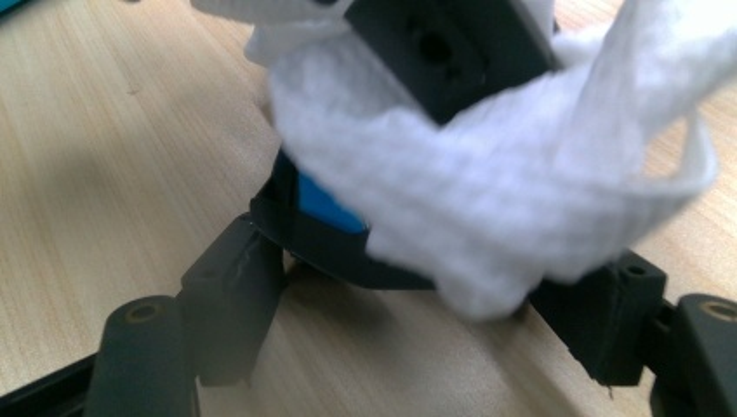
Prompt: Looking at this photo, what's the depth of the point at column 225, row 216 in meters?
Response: 0.117

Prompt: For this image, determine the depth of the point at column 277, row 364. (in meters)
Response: 0.095

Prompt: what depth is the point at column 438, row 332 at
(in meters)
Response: 0.098

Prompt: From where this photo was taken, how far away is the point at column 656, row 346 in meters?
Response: 0.061

